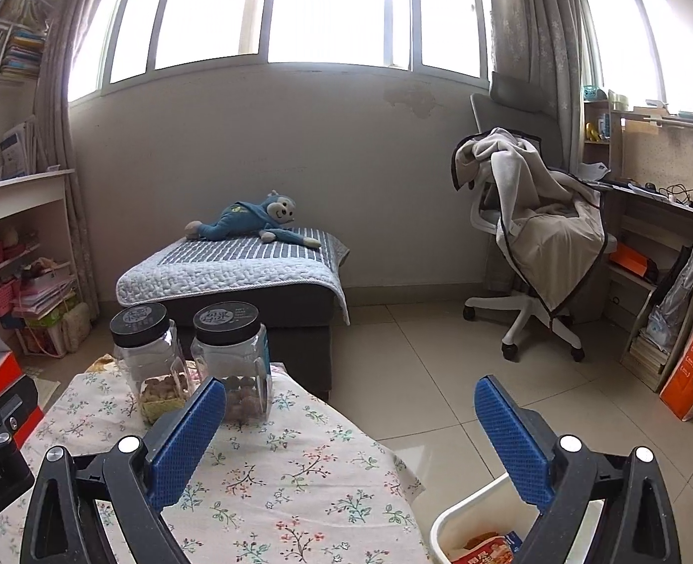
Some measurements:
> Please report how much more distance separates the camera from the surface at x=474, y=151 than from the surface at x=191, y=267. I need it in cm.
30.8 cm
> If you stretched a string from the surface at x=369, y=447 straight to the surface at x=361, y=527, how long would it be in cm?
12.6 cm
> Which object has the greater depth, the surface at x=452, y=167 or the surface at x=104, y=409?
The surface at x=452, y=167
> The surface at x=361, y=527 is less than 10 cm from camera, true?
No
> depth from camera for the surface at x=467, y=126
I need it in cm.
118.5 cm
> Estimate the distance from the camera to the surface at x=369, y=447. I need it in cm.
37.1 cm
> How far is the surface at x=467, y=126 from the surface at x=104, y=409 in cm?
155.3 cm
